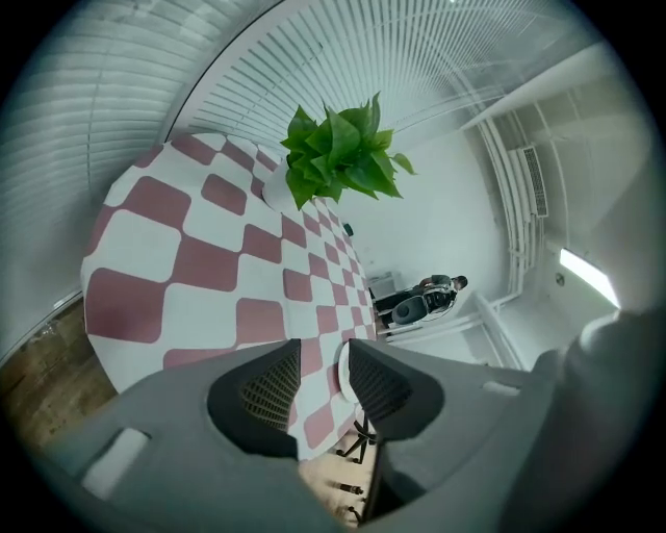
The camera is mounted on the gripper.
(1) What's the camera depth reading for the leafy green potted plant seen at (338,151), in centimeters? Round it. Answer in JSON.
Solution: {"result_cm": 17}
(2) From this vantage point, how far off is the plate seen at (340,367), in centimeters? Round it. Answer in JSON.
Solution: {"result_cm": 32}
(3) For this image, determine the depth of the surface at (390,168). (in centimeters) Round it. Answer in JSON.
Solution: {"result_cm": 19}
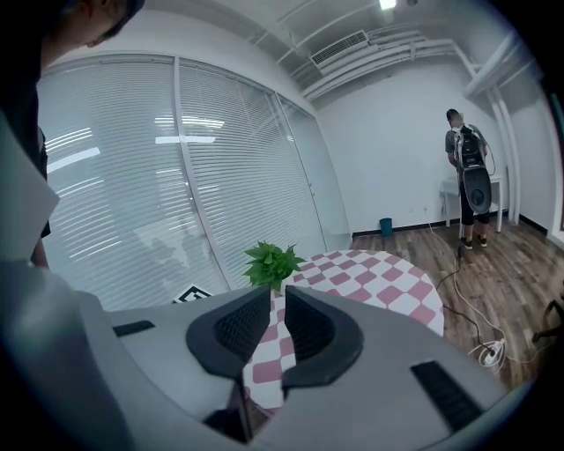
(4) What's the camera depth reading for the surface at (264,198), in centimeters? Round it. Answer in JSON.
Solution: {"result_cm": 93}
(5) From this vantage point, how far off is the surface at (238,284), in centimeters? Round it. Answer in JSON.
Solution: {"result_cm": 68}
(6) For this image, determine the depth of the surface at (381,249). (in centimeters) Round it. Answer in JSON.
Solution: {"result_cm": 170}
